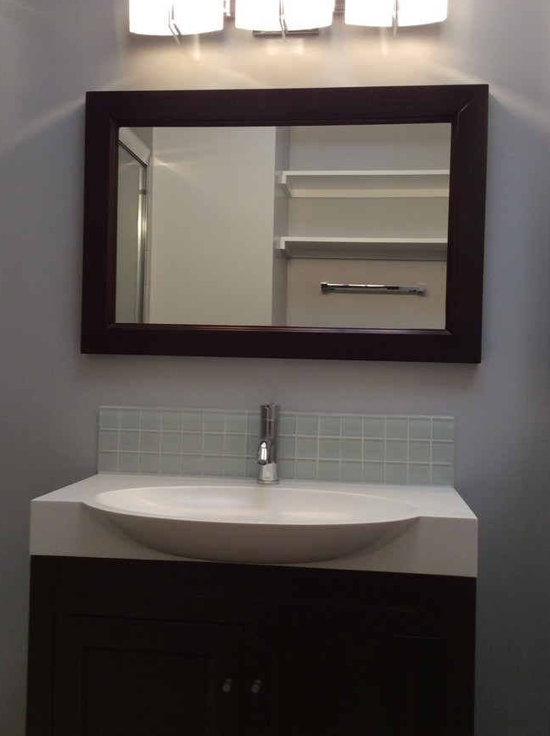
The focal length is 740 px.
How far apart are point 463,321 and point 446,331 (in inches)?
1.7

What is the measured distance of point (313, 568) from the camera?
1.38 m

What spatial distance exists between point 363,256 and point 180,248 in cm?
44

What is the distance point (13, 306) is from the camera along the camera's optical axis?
72.9 inches

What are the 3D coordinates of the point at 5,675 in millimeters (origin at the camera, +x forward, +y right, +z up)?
(1845, -671, -765)

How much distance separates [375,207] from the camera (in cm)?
169

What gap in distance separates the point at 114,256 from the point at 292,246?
445mm

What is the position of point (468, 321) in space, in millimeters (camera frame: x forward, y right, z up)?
(1678, 441, 107)

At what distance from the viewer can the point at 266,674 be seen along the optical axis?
138 cm

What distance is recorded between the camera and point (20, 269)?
6.06ft

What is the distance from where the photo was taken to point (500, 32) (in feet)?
5.54

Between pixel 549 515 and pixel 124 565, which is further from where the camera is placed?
pixel 549 515

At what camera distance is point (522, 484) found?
1707 mm

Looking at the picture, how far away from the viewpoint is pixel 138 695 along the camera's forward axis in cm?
141

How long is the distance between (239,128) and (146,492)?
882 mm

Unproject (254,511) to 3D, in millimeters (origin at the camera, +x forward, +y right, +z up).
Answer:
(1611, -45, -312)

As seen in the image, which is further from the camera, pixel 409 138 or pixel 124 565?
pixel 409 138

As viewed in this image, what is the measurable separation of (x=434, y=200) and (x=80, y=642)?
3.96 ft

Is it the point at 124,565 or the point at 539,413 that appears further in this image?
the point at 539,413

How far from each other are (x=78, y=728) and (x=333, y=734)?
0.49 m

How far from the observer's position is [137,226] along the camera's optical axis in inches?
70.6
